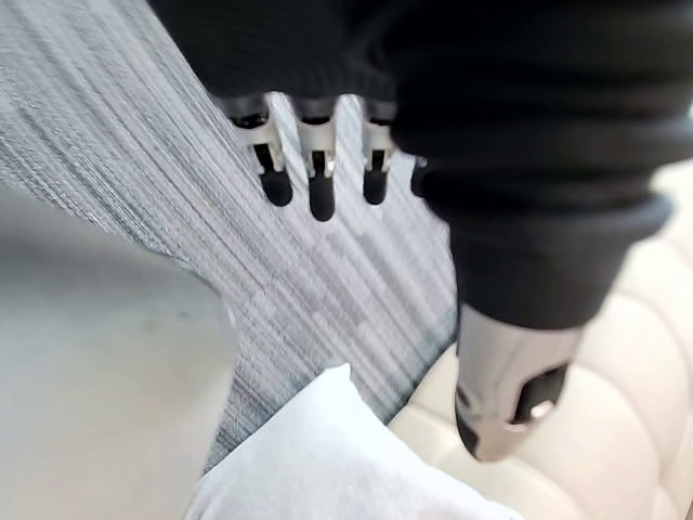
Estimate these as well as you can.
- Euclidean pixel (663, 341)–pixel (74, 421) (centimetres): 85.6
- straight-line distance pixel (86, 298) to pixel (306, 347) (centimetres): 55.4
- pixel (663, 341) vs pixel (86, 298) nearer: pixel (86, 298)
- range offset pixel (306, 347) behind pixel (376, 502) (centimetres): 25.6
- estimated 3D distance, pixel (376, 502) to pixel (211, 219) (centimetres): 48.6
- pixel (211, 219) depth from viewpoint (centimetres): 56.1
